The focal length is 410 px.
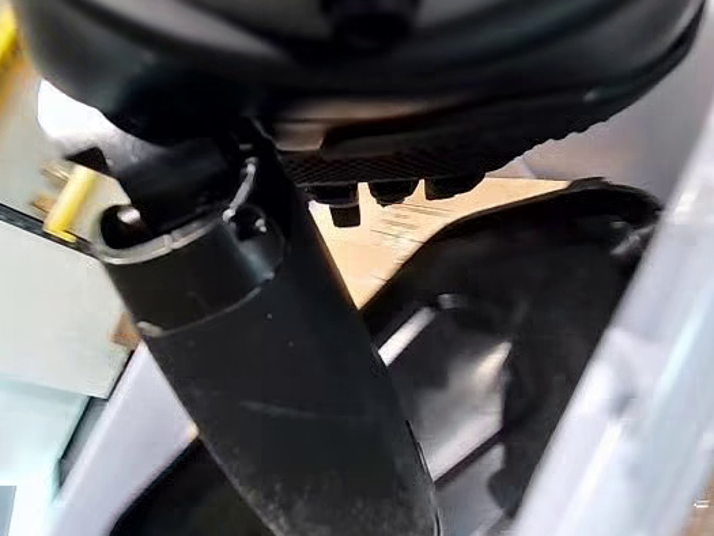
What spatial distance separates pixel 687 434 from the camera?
0.096 metres

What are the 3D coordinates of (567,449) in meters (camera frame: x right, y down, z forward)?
(0.053, 0.046, 0.103)

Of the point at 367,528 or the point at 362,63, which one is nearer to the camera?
the point at 362,63

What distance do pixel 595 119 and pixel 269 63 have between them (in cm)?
5.2

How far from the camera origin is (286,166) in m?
0.072

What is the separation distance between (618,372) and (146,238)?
112 mm

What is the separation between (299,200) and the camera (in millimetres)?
67

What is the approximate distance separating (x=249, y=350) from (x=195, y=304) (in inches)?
0.44

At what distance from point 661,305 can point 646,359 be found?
0.015 meters

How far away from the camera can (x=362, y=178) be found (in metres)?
0.080

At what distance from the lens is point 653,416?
9.7cm

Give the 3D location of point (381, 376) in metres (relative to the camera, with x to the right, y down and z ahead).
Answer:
(0.005, 0.022, 0.081)

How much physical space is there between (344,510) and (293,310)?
1.71 inches

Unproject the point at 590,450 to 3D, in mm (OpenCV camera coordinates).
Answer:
(57, 45, 100)

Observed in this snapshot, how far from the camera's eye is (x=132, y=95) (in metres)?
0.052

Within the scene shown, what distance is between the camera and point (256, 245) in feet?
0.198

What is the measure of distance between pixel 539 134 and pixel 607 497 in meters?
0.086

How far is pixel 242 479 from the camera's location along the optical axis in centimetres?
7.3

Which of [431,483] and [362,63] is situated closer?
[362,63]

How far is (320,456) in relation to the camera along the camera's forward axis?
0.240 ft

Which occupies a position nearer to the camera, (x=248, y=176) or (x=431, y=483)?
(x=248, y=176)
